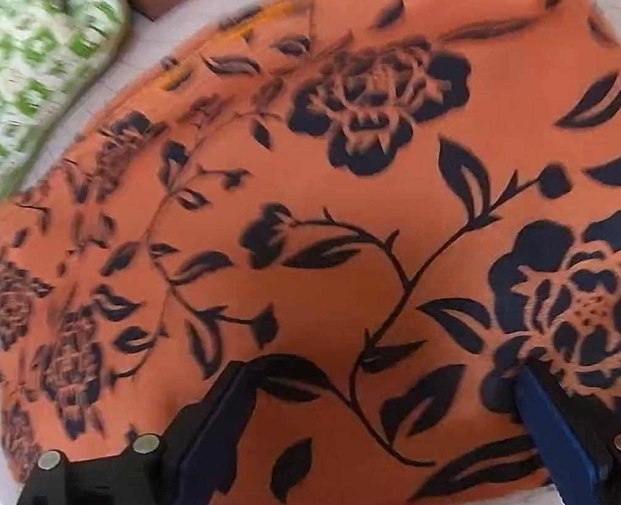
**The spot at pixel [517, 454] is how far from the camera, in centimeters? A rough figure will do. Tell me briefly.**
The range from the camera to the spot at pixel [517, 454] is 9 centimeters.

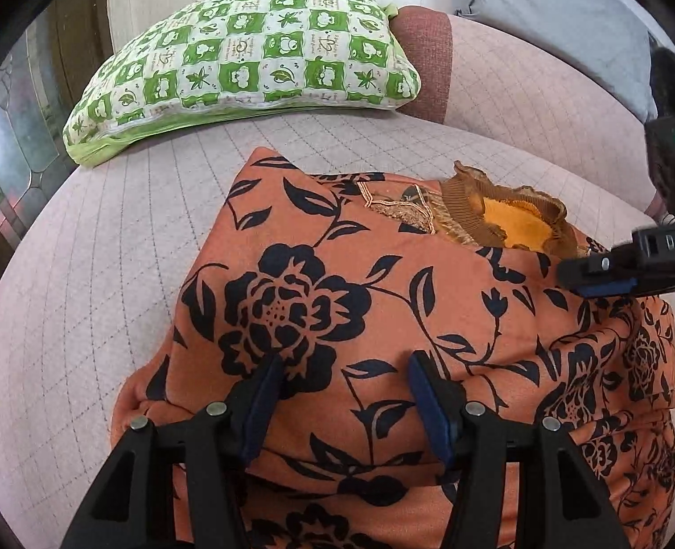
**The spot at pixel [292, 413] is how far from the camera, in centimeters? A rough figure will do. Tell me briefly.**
The range from the camera to the spot at pixel [292, 413] is 10 centimeters.

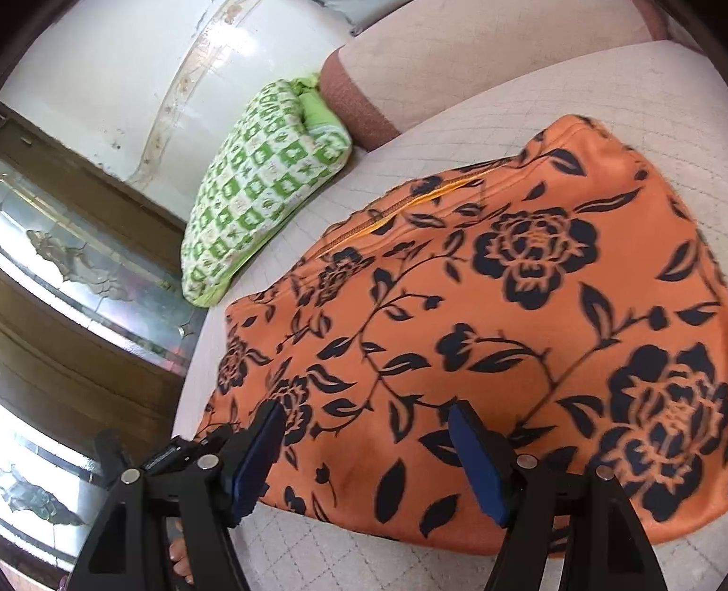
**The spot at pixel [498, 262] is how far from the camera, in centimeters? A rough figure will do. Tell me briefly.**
The range from the camera to the spot at pixel [498, 262] is 16 centimeters.

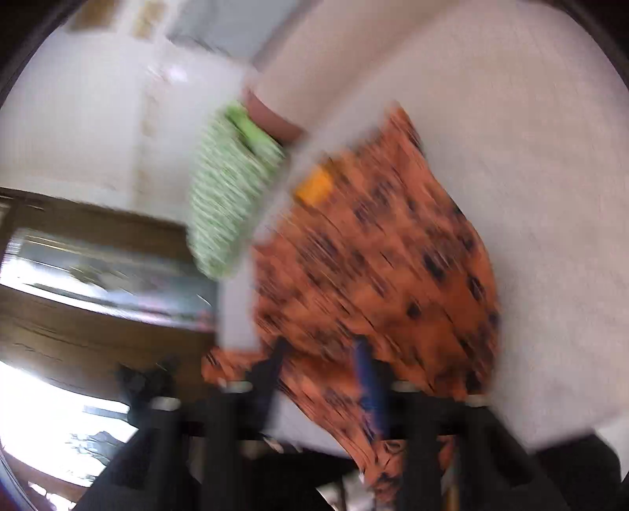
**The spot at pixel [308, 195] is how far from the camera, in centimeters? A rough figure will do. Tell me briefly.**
The range from the camera to the spot at pixel [308, 195] is 44 centimeters.

